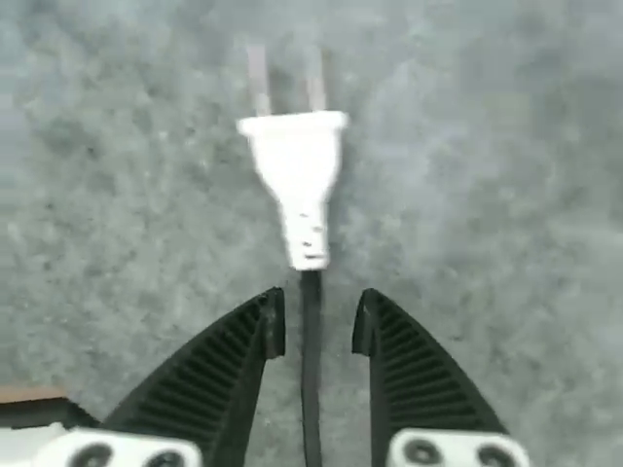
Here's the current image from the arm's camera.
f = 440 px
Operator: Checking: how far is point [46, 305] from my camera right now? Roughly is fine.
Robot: about 12 cm
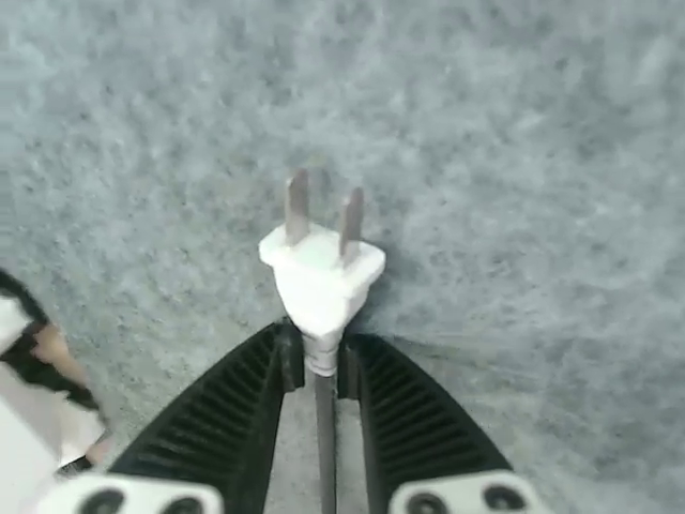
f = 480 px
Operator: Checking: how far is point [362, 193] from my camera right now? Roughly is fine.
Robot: about 9 cm
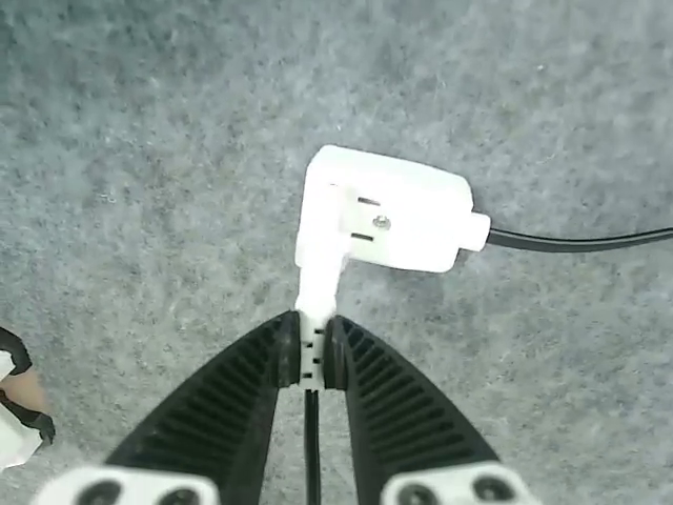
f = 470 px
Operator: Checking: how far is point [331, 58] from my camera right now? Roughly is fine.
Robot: about 14 cm
